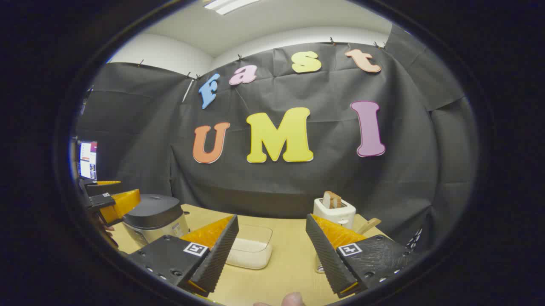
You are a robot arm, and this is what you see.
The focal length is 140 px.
**Question:** Give me the depth of the spot at pixel (205, 87). In cm, please. Answer in JSON.
**Answer:** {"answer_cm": 95.9}

**Question:** Give me the depth of the spot at pixel (206, 196). In cm, please. Answer in JSON.
**Answer:** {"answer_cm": 89.6}

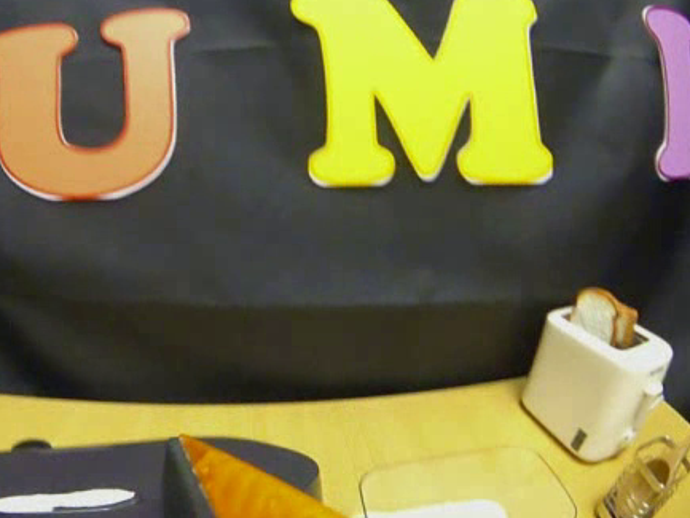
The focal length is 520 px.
**Question:** Give me the depth of the spot at pixel (161, 105). In cm, please. Answer in JSON.
**Answer:** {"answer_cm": 57.4}

**Question:** Give me the depth of the spot at pixel (39, 281). In cm, please. Answer in JSON.
**Answer:** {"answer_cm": 58.1}

